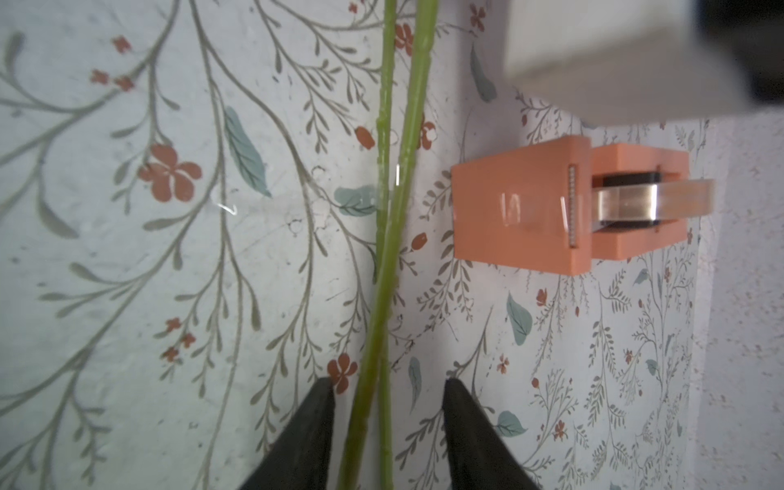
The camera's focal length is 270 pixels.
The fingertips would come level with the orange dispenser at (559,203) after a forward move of 25 millimetres.
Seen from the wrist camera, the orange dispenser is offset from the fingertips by 56 millimetres right.
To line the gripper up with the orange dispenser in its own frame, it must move 57 millimetres up.
